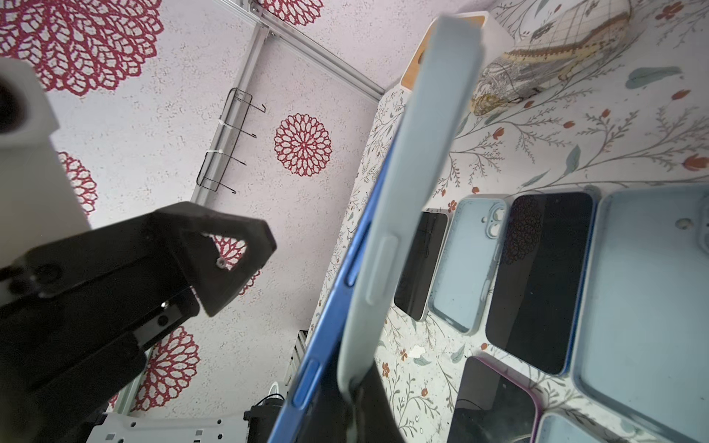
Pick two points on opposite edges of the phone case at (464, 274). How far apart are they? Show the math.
Real size ≈ 15.3 cm
Edges: (450, 324), (487, 198)
Size in pixels = √((487 - 450)² + (324 - 198)²) = 131 px
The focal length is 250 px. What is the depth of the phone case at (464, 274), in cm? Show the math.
Distance from the camera = focal length · real size / size in pixels = 250 · 15.3 / 131 = 29.2 cm
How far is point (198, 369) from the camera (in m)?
0.653
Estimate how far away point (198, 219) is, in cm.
14.3
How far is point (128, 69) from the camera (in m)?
0.564
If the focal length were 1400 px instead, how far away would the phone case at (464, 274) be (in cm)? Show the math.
Distance from the camera = focal length · real size / size in pixels = 1400 · 15.3 / 131 = 163.5 cm
